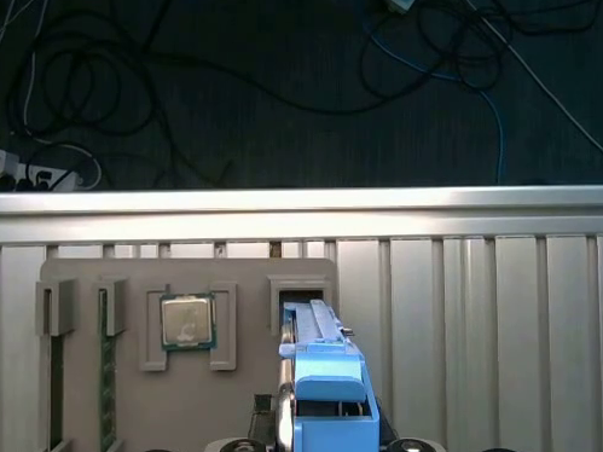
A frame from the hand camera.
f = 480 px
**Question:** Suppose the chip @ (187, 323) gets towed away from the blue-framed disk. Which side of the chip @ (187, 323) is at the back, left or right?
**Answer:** Right

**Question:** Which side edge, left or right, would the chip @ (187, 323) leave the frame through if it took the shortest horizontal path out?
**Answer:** Left

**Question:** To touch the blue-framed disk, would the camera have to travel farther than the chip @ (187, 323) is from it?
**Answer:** No

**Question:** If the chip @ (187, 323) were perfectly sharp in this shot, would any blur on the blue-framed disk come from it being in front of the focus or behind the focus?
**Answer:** In front of the focus

